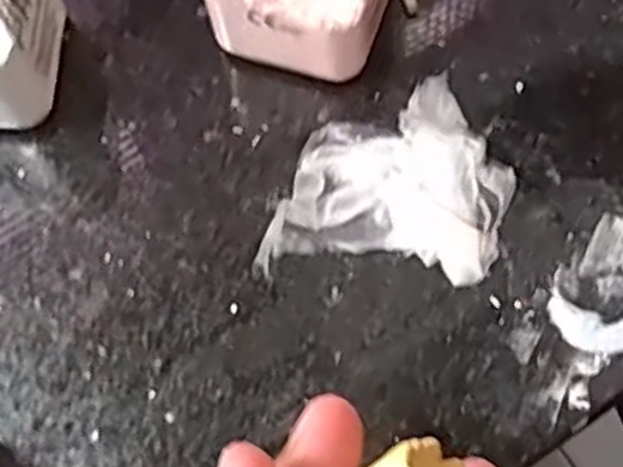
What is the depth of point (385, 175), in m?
0.20
